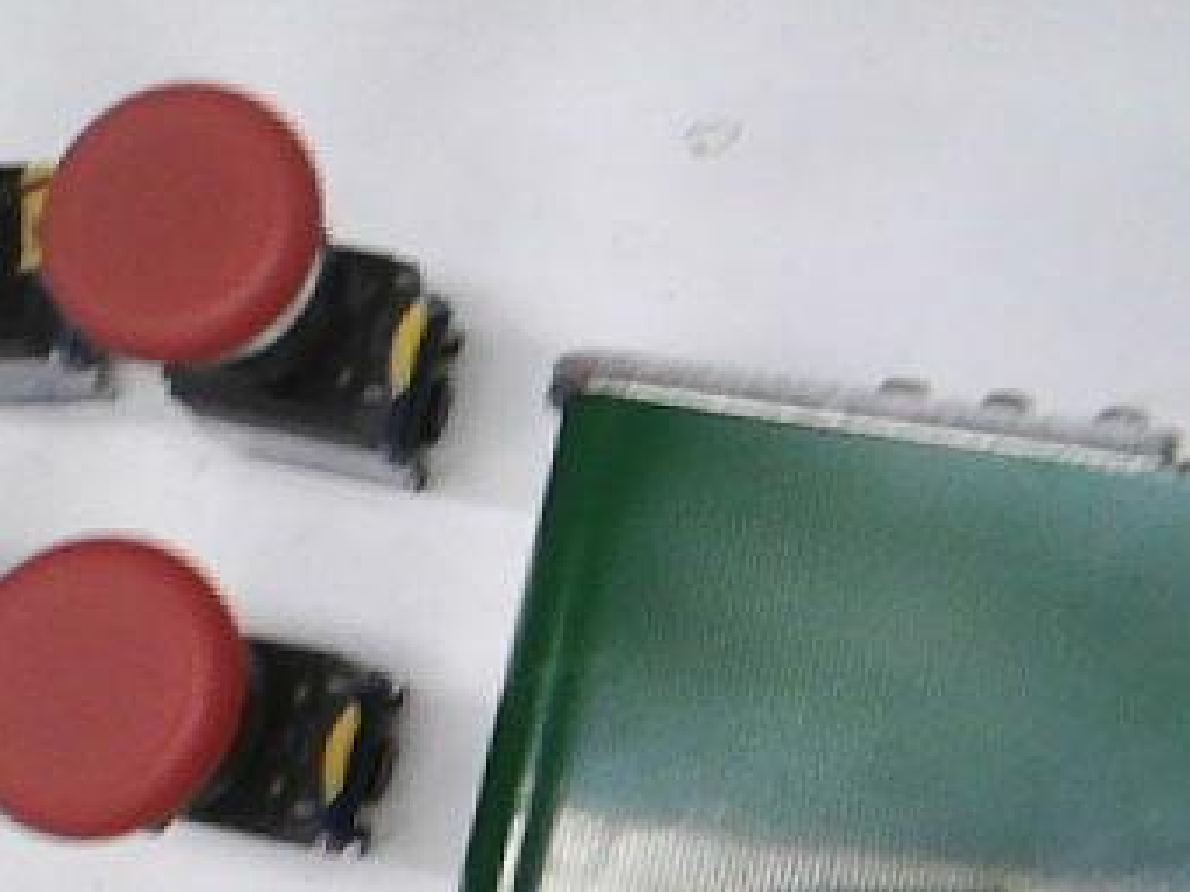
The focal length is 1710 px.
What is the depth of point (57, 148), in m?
0.314
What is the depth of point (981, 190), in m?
0.293
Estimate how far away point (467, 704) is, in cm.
28.5
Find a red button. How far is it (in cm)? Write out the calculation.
Pixel: (99, 680)
Endpoints: (98, 540), (98, 834)
Span in the image = 834 − 540 = 294 px
Actual span ≈ 3.7 cm
Depth = focal length × actual span ÷ span in the image = 1710 × 3.7 ÷ 294 = 21.5 cm
